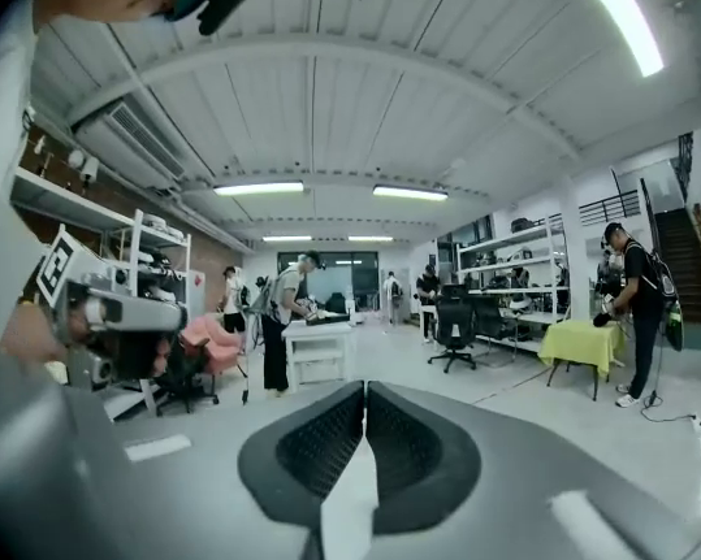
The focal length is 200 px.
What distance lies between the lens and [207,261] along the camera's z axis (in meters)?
4.23

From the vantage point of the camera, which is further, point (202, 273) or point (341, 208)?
point (341, 208)

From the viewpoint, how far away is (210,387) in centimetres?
200.3

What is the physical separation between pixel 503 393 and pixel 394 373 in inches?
52.53

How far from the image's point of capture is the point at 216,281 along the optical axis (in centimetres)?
455.3

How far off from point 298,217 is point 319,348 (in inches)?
137.59

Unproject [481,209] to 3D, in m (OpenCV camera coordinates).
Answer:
(2.844, -1.581, 3.660)

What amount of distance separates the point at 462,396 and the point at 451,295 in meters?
1.20

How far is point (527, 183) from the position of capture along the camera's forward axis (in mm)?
2431

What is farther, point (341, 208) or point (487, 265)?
point (341, 208)

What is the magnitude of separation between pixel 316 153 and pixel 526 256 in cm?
338.6

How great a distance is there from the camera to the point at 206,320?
262.7cm

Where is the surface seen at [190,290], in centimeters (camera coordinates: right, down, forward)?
(-242.2, 13.4, 257.9)

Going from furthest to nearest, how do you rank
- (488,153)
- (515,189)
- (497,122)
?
(515,189) > (488,153) > (497,122)

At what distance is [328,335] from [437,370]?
1.60 meters

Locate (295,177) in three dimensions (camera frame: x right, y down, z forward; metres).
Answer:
(-0.843, -1.554, 2.794)

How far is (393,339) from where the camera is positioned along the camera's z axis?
405.6 centimetres

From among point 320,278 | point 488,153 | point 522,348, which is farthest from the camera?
point 320,278

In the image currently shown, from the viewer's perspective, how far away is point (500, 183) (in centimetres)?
278.9

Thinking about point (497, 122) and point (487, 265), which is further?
point (487, 265)

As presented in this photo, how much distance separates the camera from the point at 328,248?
540.7 centimetres

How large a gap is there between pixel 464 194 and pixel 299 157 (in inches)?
115.40

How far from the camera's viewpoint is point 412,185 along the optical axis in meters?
3.11
